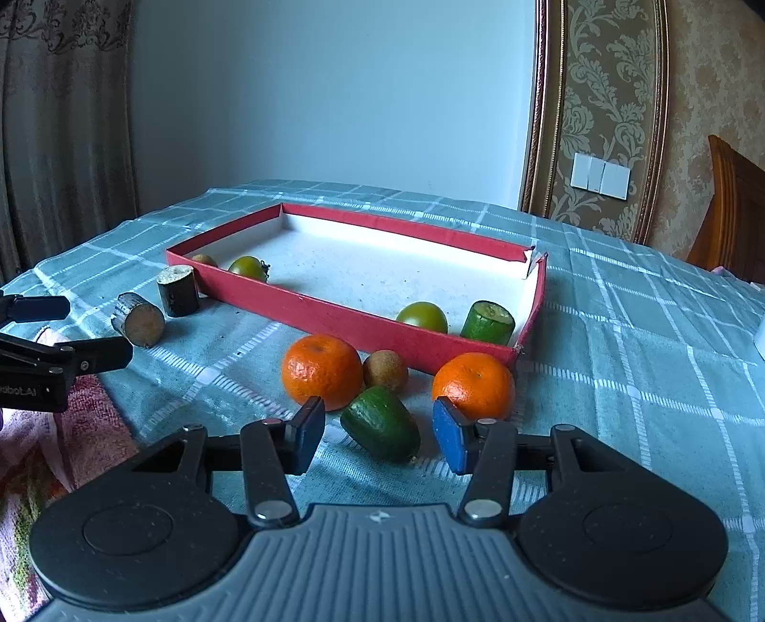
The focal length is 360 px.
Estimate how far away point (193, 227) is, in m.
0.472
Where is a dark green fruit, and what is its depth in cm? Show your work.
Location: (376, 419)
Endpoints: (356, 397), (410, 457)
Apparent size = sqrt((410 - 356)^2 + (457 - 397)^2) = 81 px
Real size ≈ 3.9 cm
Distance from the camera = focal length * real size / apparent size = 360 * 3.9 / 81 = 17.3 cm
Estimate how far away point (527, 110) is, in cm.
73.0
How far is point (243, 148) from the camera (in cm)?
91.5
